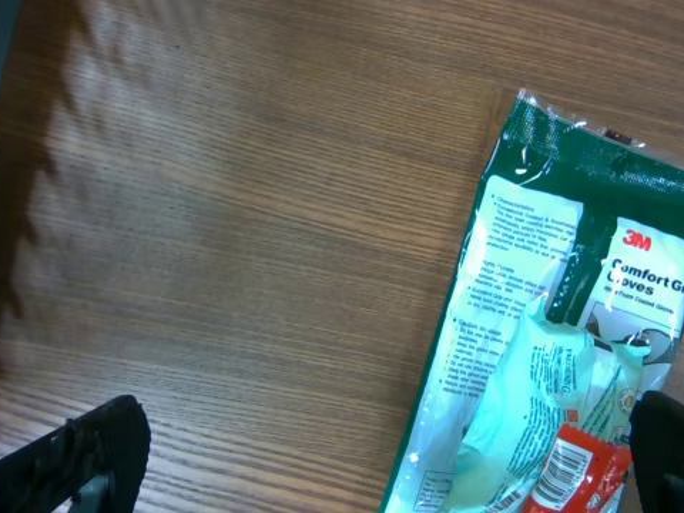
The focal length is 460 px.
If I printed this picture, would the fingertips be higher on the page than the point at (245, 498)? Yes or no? Yes.
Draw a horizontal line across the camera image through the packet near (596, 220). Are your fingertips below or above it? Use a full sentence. The fingertips appear below the packet near (596, 220) in the camera image.
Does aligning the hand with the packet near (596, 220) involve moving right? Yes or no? Yes.
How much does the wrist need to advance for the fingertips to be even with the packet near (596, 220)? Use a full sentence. The approach-axis offset between the TCP and the packet near (596, 220) is 6 in.
